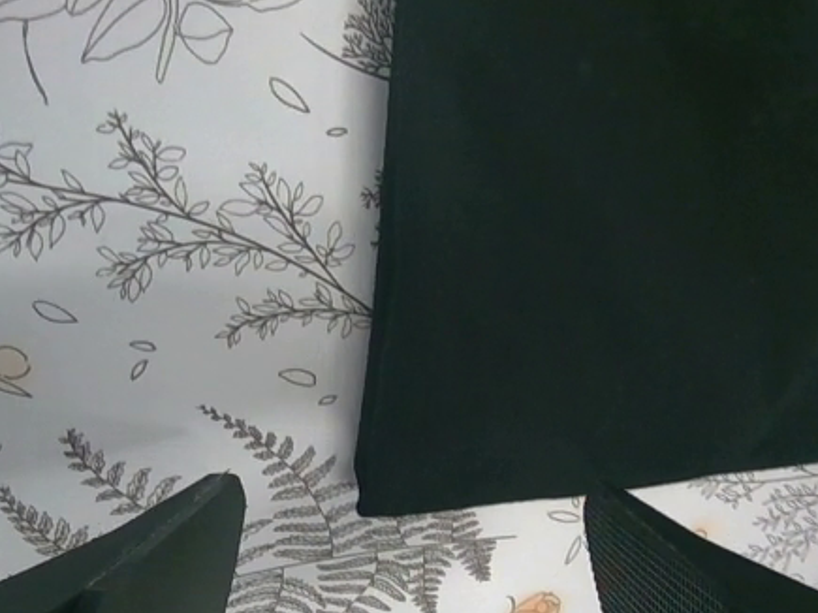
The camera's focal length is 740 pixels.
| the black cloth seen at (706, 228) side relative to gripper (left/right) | right |
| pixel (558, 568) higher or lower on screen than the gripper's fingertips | lower |
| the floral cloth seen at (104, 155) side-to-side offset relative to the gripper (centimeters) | left: 5.6 |
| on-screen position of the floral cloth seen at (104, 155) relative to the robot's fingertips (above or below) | above |
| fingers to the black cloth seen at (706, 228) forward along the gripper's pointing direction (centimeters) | 6.2 |
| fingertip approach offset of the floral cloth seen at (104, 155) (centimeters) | 3.9 |
